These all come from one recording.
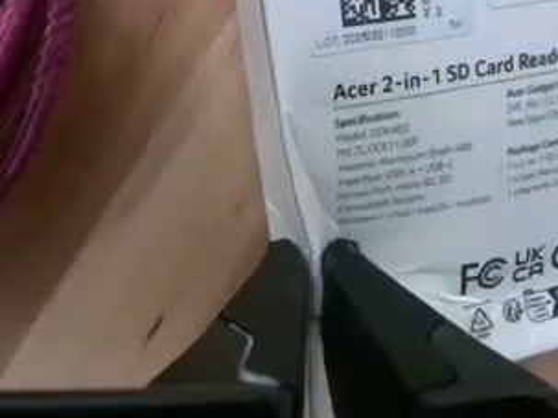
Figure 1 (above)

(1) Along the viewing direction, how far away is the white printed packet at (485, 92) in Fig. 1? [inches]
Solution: 4.5 in.
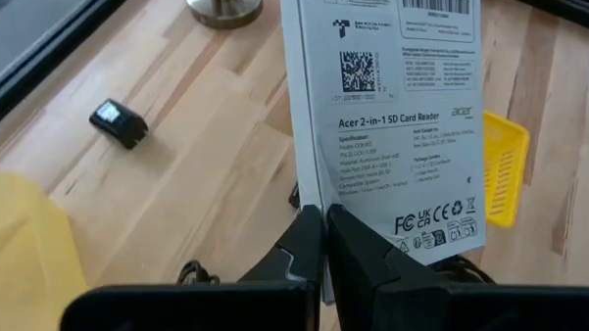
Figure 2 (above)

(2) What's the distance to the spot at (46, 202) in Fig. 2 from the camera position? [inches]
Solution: 10.7 in.
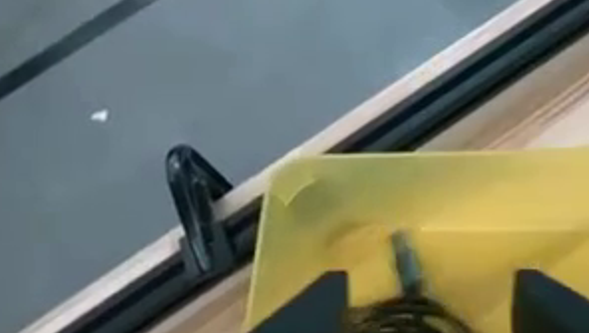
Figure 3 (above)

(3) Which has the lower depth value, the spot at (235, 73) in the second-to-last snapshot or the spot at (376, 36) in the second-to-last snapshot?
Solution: The spot at (376, 36) in the second-to-last snapshot.
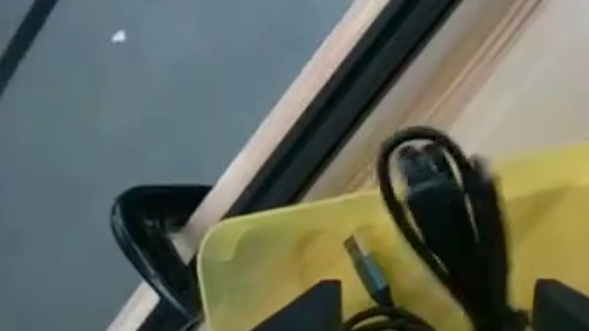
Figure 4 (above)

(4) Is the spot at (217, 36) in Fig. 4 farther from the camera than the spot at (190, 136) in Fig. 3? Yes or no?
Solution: No.
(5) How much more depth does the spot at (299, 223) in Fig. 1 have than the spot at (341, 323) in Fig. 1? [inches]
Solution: 1.1 in.
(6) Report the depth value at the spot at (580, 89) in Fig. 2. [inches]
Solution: 17.0 in.
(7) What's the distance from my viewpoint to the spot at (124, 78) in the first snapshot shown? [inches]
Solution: 3.8 in.
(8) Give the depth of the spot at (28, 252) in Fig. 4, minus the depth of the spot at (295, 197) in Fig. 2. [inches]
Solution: 50.0 in.
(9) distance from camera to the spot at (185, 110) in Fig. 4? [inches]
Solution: 53.9 in.
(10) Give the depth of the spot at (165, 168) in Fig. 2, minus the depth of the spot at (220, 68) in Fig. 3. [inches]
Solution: -51.6 in.
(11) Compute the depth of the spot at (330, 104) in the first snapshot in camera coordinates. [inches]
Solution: 4.3 in.
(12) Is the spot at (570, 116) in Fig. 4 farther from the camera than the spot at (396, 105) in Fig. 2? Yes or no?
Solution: Yes.
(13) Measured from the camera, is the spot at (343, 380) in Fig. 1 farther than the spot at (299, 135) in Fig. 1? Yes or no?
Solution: No.
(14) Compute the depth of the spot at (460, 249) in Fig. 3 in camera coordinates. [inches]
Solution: 12.4 in.
